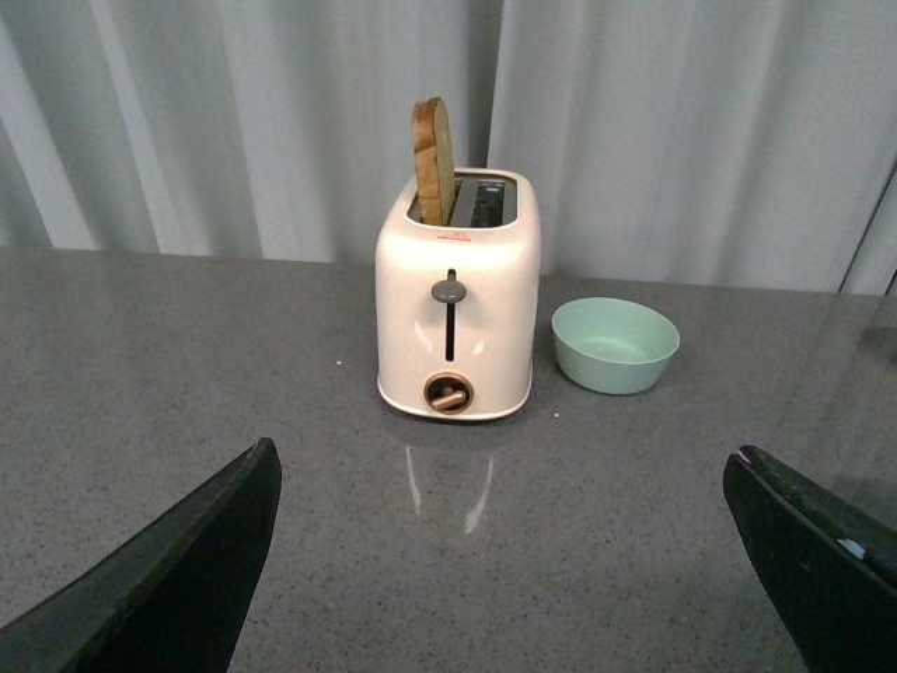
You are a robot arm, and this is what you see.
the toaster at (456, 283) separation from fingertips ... 11.5 inches
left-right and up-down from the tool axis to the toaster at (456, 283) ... 0.1 inches to the left / 3.4 inches down
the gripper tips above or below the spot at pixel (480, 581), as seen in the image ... above
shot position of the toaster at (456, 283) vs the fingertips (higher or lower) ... higher
